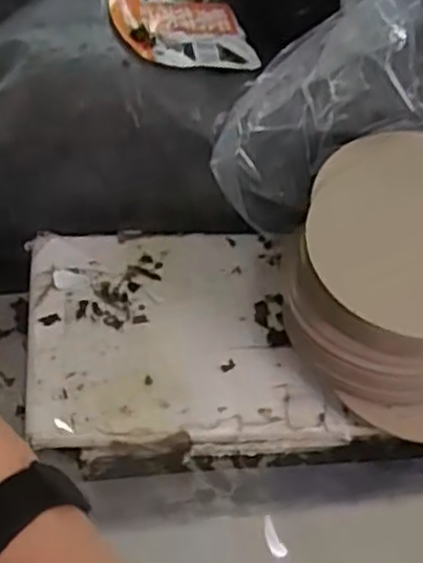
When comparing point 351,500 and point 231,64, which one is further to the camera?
point 231,64

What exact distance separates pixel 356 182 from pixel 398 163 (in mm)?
31

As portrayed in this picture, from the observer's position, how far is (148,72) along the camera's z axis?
1.801 feet

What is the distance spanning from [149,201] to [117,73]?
0.091 metres

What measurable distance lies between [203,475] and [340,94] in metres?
0.274

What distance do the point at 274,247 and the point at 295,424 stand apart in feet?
0.485

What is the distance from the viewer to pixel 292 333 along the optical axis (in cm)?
50.8

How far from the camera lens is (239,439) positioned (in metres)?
0.488

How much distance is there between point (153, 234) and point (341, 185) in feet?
0.533

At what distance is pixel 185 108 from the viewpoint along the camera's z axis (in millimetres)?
546

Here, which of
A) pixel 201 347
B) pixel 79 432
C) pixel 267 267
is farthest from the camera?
pixel 267 267

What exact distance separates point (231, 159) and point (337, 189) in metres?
0.086

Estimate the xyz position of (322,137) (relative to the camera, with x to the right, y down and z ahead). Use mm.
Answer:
(76, -97, 544)

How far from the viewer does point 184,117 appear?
0.545 m

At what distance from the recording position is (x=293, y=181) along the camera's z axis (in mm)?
549

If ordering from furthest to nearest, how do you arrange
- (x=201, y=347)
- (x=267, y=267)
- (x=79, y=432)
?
(x=267, y=267), (x=201, y=347), (x=79, y=432)

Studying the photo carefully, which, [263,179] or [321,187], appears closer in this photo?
[321,187]

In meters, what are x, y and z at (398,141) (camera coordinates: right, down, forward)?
(0.120, -0.088, 0.508)

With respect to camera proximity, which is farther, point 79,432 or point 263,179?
point 263,179

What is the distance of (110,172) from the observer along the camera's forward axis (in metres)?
0.567

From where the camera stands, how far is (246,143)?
532 millimetres

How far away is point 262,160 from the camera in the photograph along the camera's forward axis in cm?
54.0

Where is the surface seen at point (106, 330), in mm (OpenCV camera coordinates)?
(-74, 35, 523)
